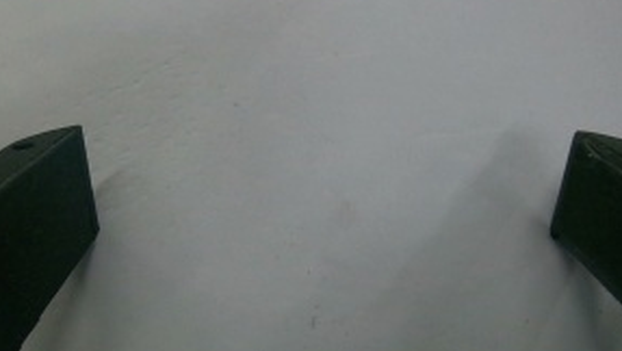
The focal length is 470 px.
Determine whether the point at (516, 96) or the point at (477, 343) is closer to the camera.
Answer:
point at (477, 343)
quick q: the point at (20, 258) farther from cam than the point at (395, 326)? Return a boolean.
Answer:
false
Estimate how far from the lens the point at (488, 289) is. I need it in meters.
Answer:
0.094
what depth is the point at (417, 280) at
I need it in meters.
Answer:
0.094
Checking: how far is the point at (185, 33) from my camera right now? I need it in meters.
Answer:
0.113
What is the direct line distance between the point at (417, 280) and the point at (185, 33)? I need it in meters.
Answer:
0.078
